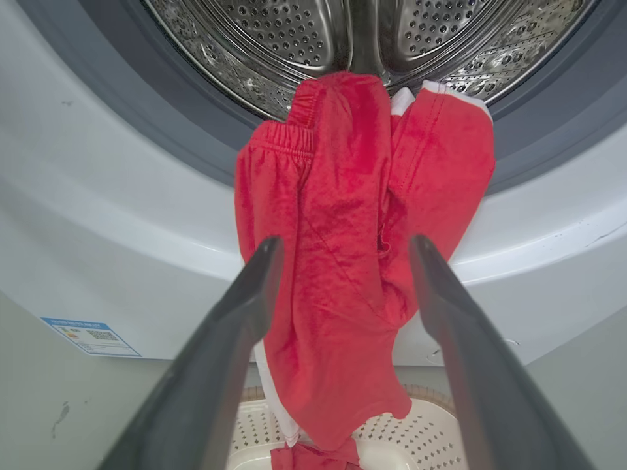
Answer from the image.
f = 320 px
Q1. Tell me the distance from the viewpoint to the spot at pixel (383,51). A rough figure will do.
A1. 50 centimetres

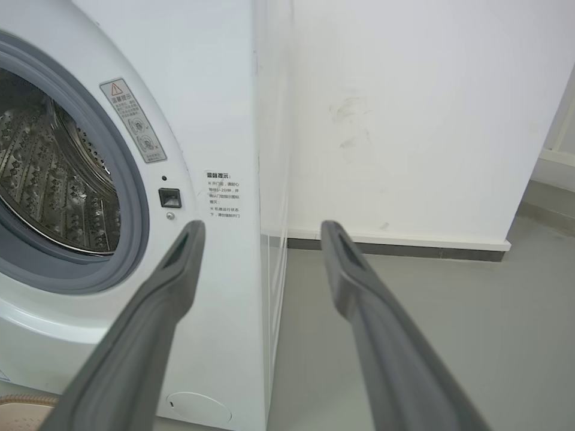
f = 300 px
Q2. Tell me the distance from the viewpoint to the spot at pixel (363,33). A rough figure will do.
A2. 73 centimetres

